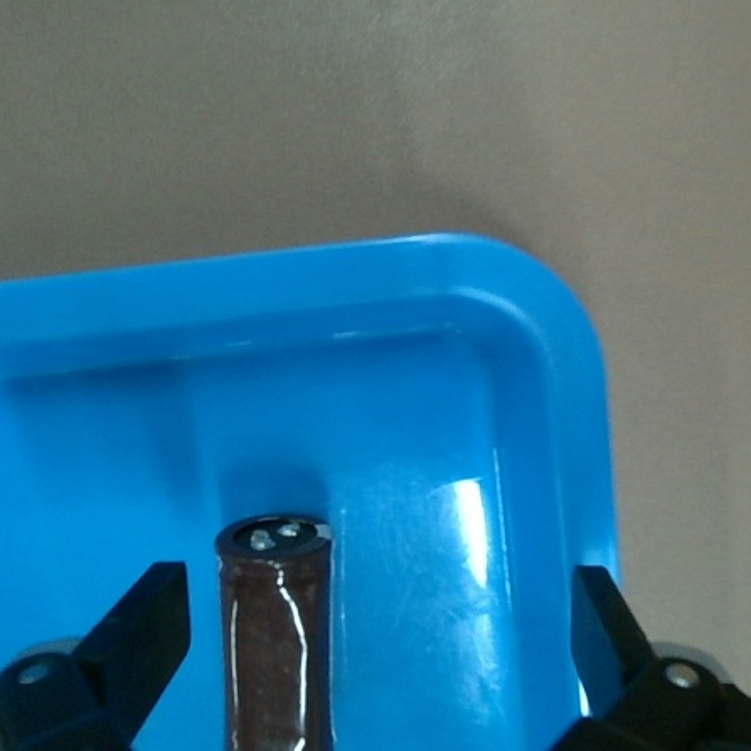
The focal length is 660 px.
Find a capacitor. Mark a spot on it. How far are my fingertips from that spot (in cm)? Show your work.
Where the fingertips would meet: pixel (380, 601), depth ≈ 16.4 cm
Capacitor: pixel (276, 633), depth ≈ 16.2 cm
Ahead = object depth - fingertip depth = 16.2 - 16.4 = -0.2 cm
Right of the fingertips ≈ -2.6 cm
Down from the fingertips ≈ 0.8 cm
Distance = √(ahead² + right² + down²) = √((-0.2)² + (-2.6)² + 0.8²) = 2.7 cm
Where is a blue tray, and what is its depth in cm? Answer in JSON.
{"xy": [383, 255], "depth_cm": 14.4}
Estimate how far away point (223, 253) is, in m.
0.174
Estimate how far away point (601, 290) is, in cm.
17.8
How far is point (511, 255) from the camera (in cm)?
14.5
